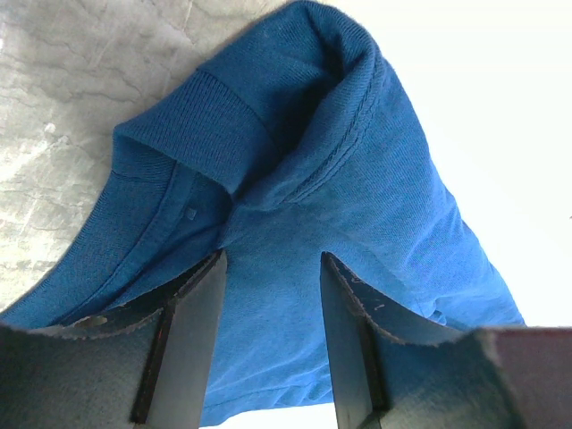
### What is the distance between the camera and the blue cloth at column 287, row 155?
12.0 centimetres.

### How big is the sideways gap from the hand to the blue cloth at column 287, row 155, and which way?
0.7 centimetres right.

